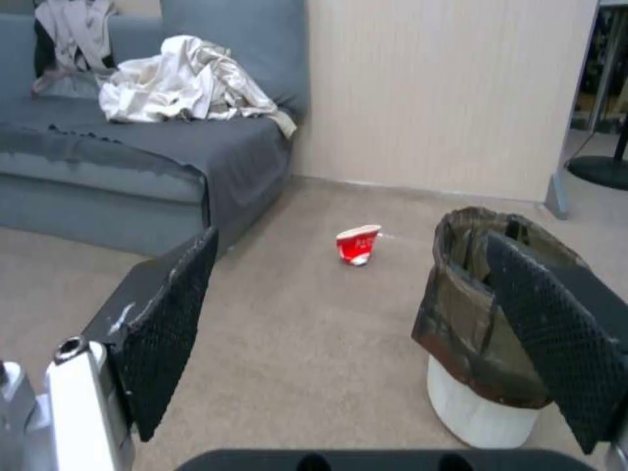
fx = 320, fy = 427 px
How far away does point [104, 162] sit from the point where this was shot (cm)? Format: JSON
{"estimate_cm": 92.8}
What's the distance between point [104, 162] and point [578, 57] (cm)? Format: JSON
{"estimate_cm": 170.2}
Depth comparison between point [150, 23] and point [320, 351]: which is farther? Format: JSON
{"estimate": "point [150, 23]"}
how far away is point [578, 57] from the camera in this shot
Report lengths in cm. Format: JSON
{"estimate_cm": 123.7}
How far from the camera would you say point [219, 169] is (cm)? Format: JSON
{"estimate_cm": 90.0}
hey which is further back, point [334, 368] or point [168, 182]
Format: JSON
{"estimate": "point [168, 182]"}
